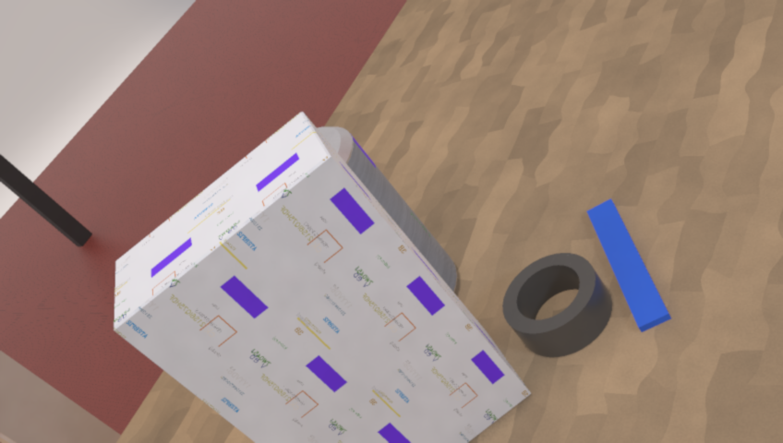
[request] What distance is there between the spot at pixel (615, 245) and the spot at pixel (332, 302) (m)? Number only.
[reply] 0.156
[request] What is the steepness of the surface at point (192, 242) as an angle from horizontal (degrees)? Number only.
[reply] 0
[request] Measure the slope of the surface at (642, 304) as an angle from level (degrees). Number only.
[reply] 0
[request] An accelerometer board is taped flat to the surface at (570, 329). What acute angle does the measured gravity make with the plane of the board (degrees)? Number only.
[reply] 0
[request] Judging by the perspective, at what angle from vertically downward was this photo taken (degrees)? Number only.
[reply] 59
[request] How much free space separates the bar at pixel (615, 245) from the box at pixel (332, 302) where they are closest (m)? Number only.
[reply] 0.056
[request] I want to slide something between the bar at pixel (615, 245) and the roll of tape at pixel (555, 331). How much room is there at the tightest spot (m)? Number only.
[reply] 0.006
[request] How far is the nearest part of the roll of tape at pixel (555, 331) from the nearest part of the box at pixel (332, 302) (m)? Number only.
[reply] 0.011
